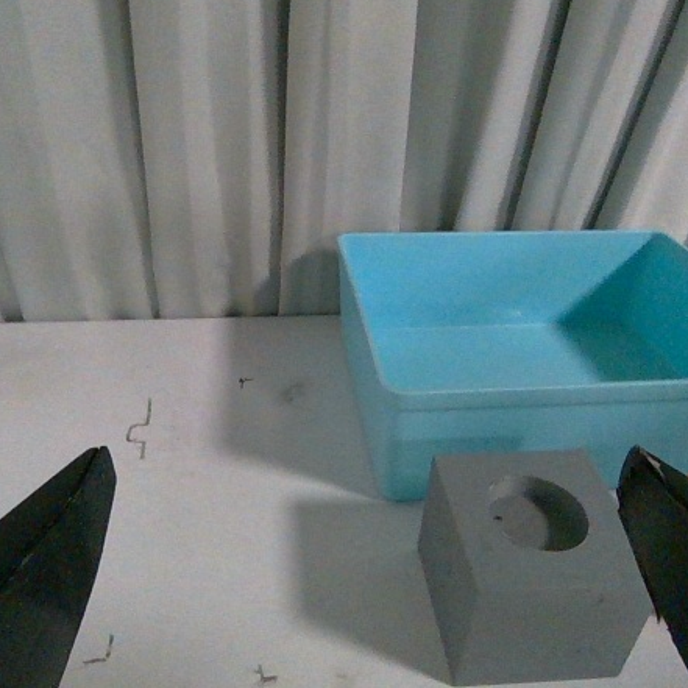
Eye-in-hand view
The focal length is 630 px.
The three-part move needed to put the fingertips on the round-recess cube at (532,582) is 10 centimetres to the right, 18 centimetres down and 11 centimetres forward.
